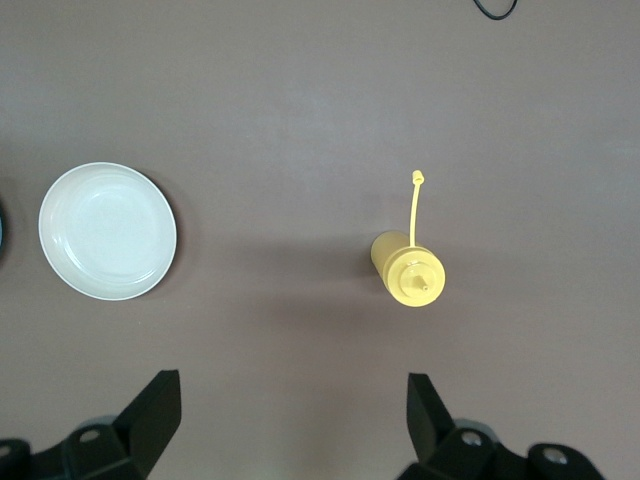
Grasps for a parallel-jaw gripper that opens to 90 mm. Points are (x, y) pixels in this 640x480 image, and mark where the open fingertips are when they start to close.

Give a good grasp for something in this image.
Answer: [[399, 304], [425, 239]]

